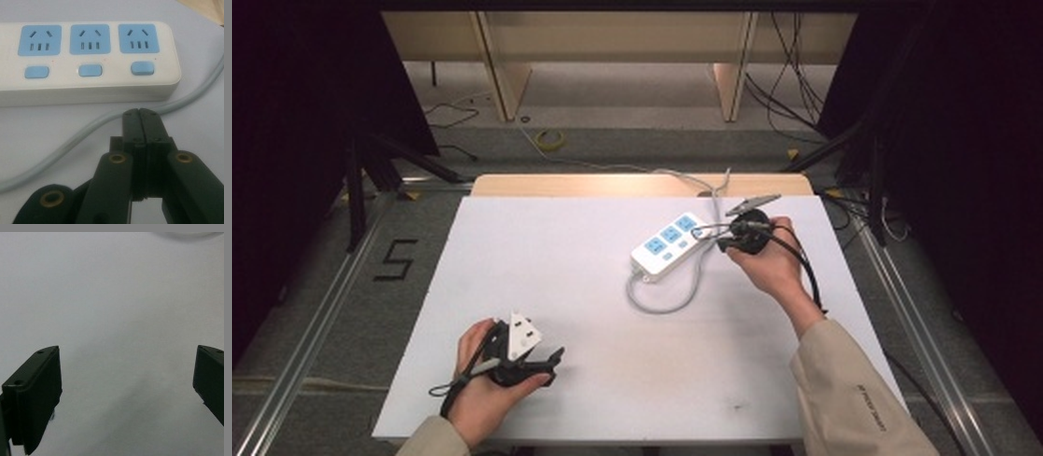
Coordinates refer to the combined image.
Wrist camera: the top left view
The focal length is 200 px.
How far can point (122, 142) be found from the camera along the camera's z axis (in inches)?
3.22

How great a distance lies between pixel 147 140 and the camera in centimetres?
7.9

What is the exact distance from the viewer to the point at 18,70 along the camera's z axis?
163mm

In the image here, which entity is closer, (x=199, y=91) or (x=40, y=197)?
(x=40, y=197)

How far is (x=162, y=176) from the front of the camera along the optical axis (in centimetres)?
7.7

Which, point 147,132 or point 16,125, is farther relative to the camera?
point 16,125

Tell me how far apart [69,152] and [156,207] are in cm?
8.0

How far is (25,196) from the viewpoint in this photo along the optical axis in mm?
153

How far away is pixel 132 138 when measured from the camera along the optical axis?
0.082 metres

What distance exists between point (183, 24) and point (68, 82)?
0.507ft

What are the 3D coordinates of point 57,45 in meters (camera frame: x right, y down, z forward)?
(-0.046, -0.057, 0.174)

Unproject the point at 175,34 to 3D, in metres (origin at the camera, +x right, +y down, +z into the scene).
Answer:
(0.071, -0.087, 0.221)

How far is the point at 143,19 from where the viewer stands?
0.230 metres

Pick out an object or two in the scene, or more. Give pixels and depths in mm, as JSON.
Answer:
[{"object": "white power strip", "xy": [76, 60], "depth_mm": 167}]

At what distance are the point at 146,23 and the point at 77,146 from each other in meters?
0.126

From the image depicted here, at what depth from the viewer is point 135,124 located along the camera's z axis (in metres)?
0.093

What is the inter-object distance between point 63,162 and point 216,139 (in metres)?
0.132

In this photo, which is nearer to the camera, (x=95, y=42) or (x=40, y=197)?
(x=40, y=197)
